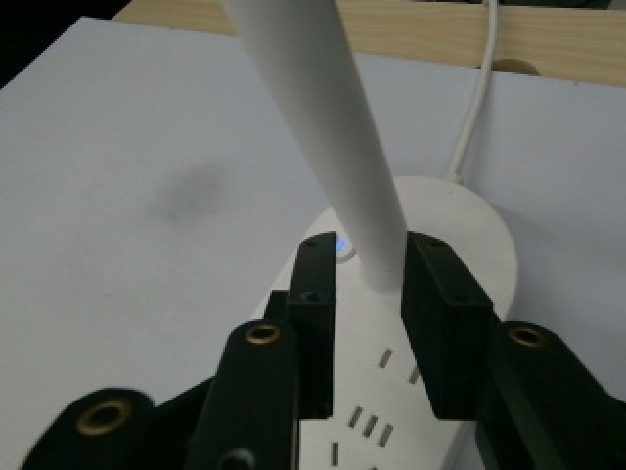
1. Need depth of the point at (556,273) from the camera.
Approximately 0.186 m
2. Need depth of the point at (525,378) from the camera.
Approximately 0.061 m
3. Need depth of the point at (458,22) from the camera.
Approximately 0.322 m
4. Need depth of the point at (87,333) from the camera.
Approximately 0.263 m
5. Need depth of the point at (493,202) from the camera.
Approximately 0.214 m
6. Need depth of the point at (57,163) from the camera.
Approximately 0.383 m
